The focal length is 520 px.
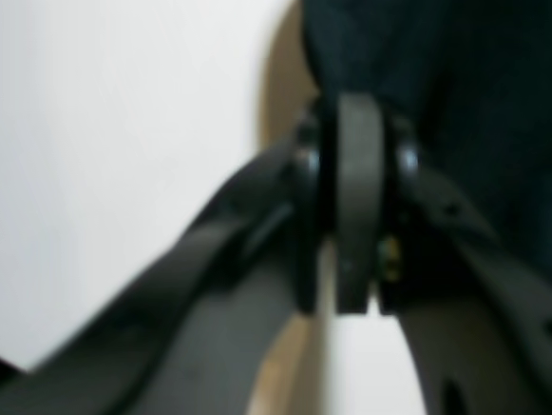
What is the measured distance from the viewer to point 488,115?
0.415 feet

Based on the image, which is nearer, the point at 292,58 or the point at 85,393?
the point at 85,393

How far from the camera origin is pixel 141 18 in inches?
5.76

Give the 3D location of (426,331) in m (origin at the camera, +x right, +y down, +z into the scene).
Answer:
(0.026, 0.021, 0.088)

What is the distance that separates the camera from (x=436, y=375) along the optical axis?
8.4 cm

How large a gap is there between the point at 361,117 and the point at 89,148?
84 mm

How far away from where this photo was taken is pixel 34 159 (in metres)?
0.15

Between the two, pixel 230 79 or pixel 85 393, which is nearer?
pixel 85 393

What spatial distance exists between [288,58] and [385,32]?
0.03m

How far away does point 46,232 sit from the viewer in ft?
0.50

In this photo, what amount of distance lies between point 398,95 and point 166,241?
0.07 meters

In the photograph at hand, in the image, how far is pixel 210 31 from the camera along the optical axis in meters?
0.14

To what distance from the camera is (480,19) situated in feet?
0.41

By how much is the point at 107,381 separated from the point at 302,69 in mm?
102

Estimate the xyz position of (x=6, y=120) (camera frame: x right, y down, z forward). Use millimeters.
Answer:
(-75, -25, 154)

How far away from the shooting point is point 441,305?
0.08 metres

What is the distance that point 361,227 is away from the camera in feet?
0.32

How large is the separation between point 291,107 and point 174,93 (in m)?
0.03

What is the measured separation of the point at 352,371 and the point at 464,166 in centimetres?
6.1

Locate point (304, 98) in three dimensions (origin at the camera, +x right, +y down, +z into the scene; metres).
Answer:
(0.008, -0.030, 0.138)
